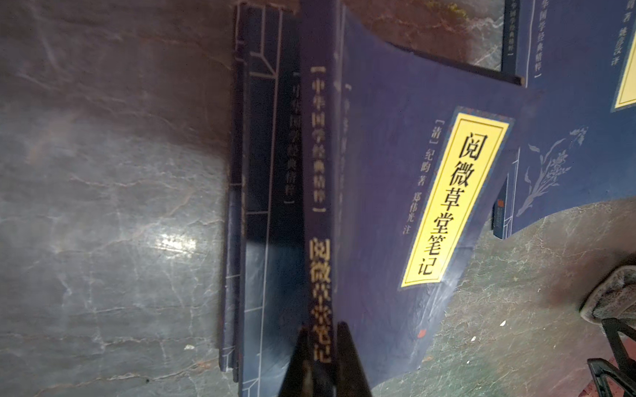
- Can you tell how far point (x=421, y=177) is from the camera? (in centimeters) No need to be exact.
- Point (x=421, y=177) sits about 12 cm away.
- How far does the camera sit from point (x=563, y=109)? (in centimeters) No need to be exact.
- It's roughly 17 cm from the lens.
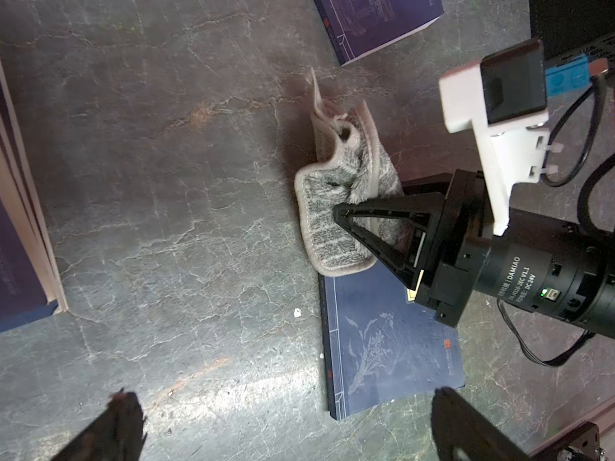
- Can you tell how far point (x=505, y=93) is from the camera? (in centimeters) No need to be exact.
- Point (x=505, y=93) sits about 16 cm away.
- How far does the camera sit from point (x=87, y=411)? (in centimeters) No need to be exact.
- It's roughly 18 cm from the lens.
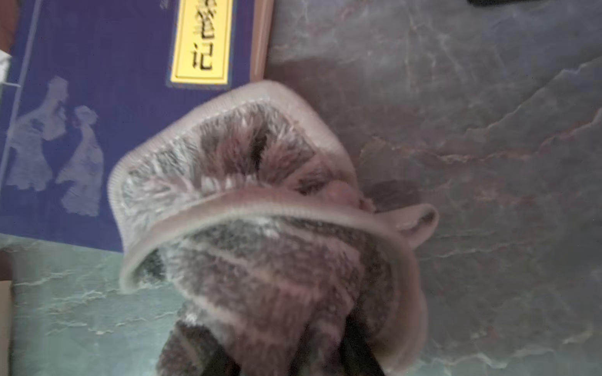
- Can you tell how far point (x=595, y=50) is from the camera? (in centimeters) No need to be exact.
- Point (x=595, y=50) sits about 12 cm away.
- How far does the camera sit from point (x=17, y=298)? (in centimeters) No need to be exact.
- It's roughly 13 cm from the lens.
